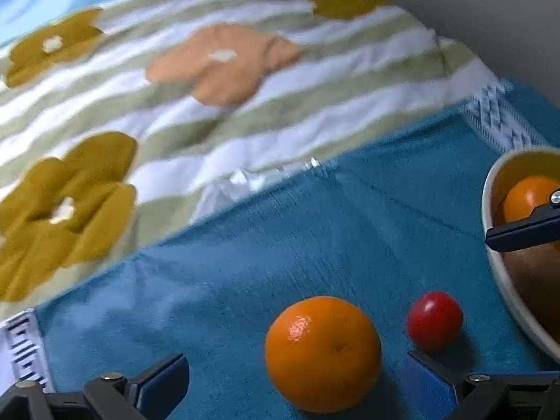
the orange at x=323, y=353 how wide 0.056 m
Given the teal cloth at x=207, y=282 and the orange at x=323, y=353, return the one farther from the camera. the teal cloth
